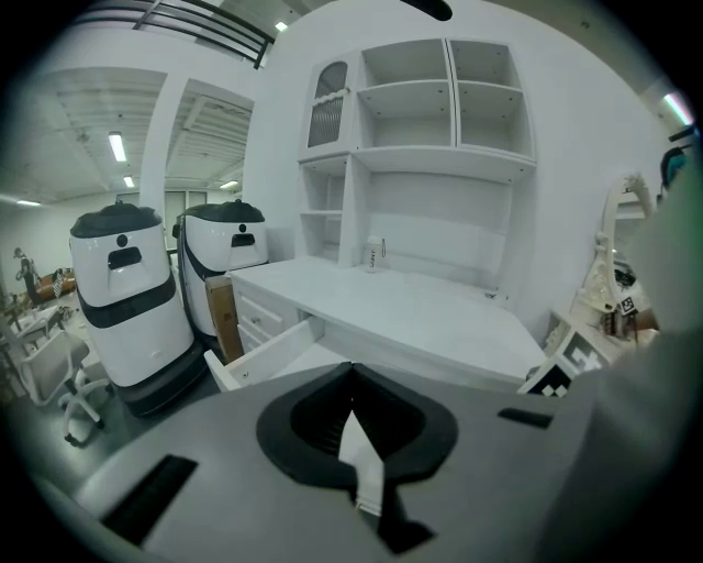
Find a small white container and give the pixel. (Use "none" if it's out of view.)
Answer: (376, 254)
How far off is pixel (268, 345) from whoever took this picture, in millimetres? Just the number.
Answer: 309
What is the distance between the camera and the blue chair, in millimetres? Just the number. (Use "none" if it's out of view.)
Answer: none
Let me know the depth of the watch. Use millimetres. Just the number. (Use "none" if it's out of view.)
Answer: none
